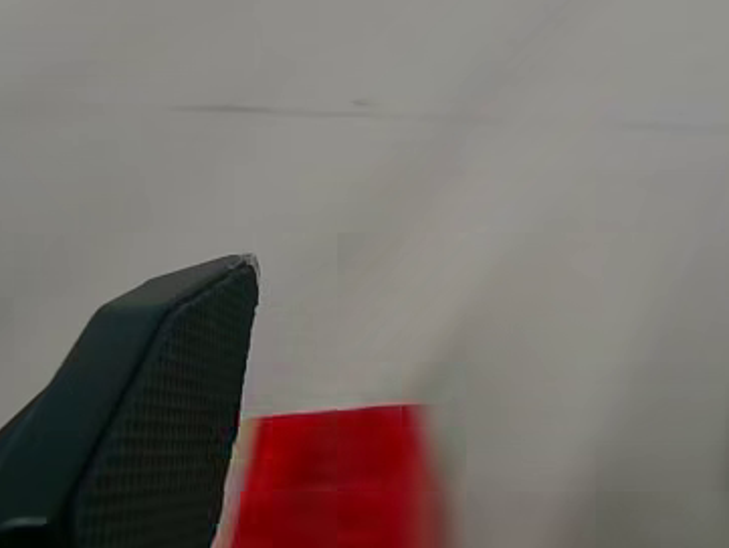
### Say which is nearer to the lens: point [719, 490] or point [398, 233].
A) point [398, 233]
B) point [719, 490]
B

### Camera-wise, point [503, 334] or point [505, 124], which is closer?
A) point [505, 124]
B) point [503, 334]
B

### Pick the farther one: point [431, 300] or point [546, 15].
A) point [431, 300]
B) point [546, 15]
B

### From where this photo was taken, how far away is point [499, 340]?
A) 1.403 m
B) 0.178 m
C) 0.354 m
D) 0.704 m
B

